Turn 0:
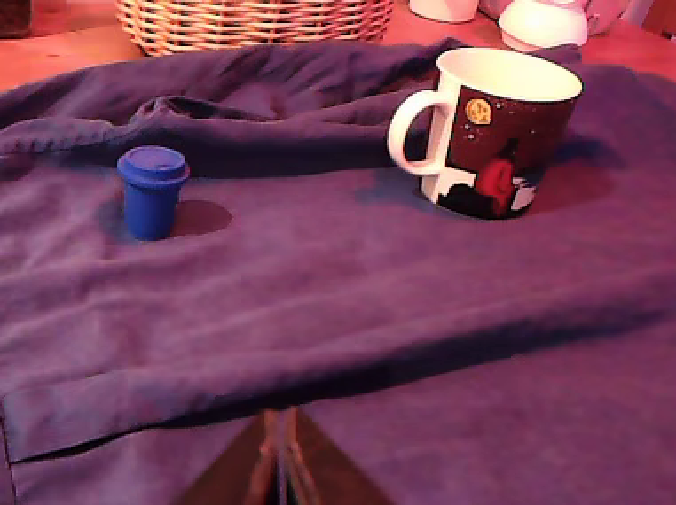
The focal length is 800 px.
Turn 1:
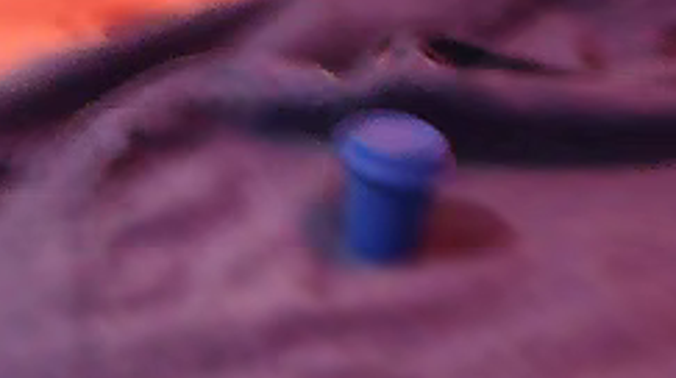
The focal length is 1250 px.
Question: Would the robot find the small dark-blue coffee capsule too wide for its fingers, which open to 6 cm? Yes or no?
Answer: No.

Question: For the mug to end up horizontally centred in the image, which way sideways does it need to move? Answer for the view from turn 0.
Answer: left

